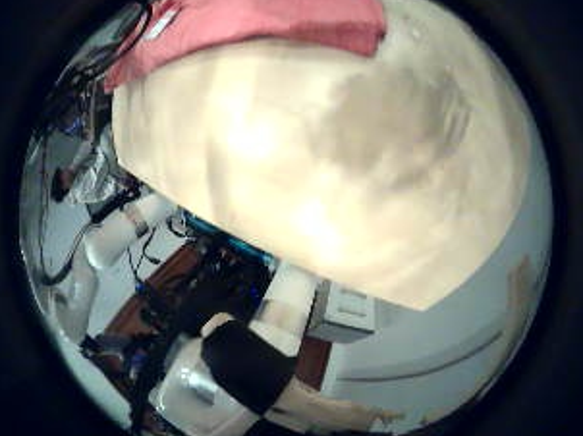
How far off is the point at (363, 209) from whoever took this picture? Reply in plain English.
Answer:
The distance between the lens and the point at (363, 209) is 17.9 cm.
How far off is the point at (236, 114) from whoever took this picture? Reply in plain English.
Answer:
The distance between the lens and the point at (236, 114) is 16.0 cm.
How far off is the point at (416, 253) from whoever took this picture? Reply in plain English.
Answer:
The distance between the lens and the point at (416, 253) is 18.3 cm.
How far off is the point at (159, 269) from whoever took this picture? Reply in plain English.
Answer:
The distance between the lens and the point at (159, 269) is 122.0 cm.
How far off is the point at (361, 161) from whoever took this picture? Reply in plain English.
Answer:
The distance between the lens and the point at (361, 161) is 14.9 cm.
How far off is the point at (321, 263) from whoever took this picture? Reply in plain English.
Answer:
The distance between the lens and the point at (321, 263) is 25.6 cm.
